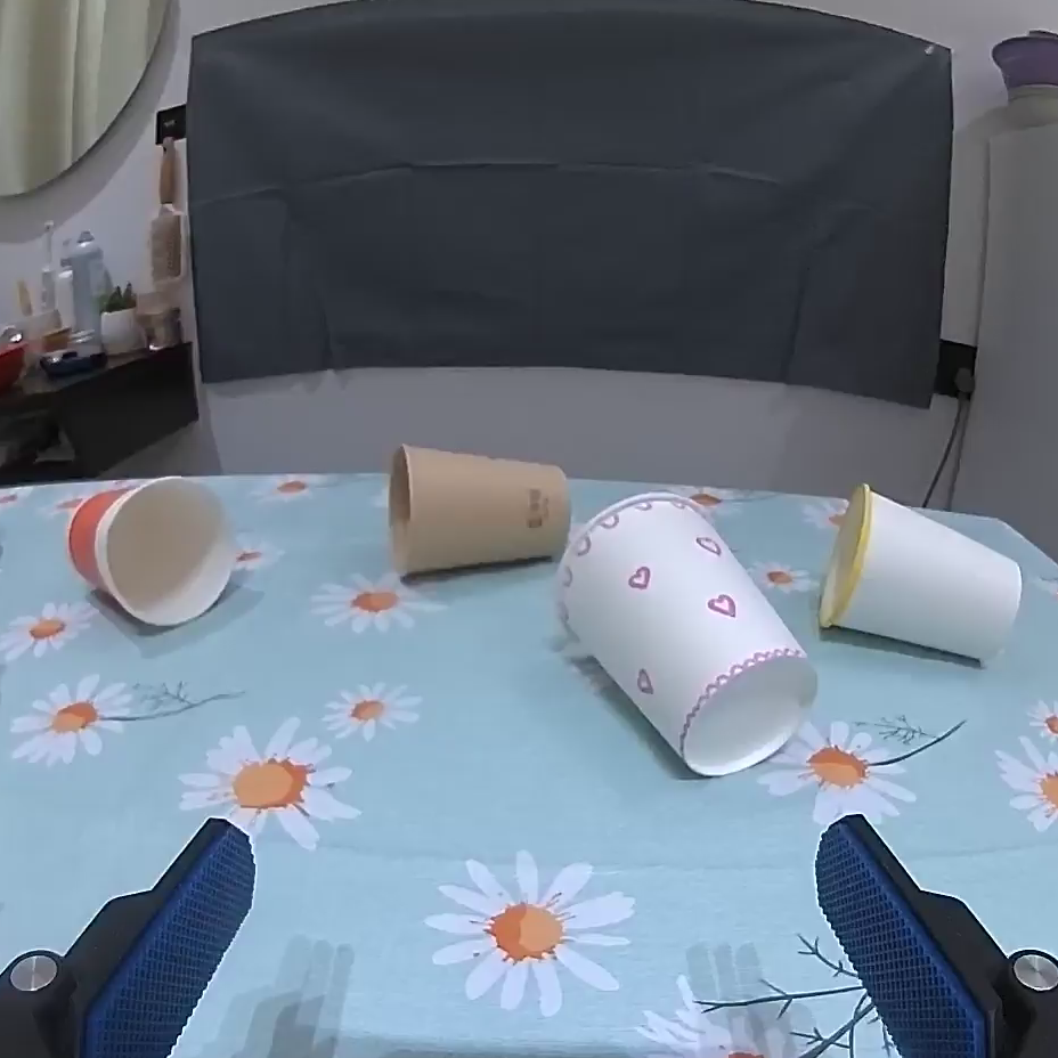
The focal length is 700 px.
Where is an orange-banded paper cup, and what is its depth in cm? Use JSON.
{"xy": [157, 545], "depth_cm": 30.7}
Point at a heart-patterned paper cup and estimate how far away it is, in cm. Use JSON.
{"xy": [651, 592], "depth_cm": 23.6}
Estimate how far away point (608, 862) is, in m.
0.20
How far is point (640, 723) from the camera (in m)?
0.26
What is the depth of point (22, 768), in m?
0.22
